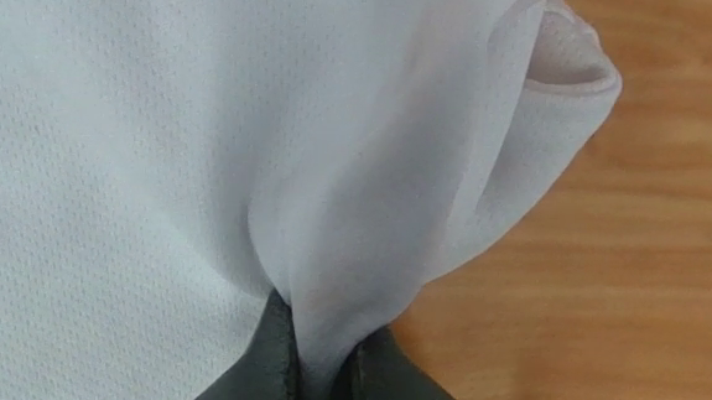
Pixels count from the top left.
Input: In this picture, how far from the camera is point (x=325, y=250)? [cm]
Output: 12.2
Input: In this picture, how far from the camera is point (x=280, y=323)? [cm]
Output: 12.3
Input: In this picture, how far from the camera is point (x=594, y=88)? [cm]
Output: 15.6
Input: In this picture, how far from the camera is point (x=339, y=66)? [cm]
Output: 15.3
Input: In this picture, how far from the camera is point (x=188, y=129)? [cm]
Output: 15.7
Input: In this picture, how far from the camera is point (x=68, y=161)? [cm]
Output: 16.0
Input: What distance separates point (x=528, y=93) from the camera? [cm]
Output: 15.0
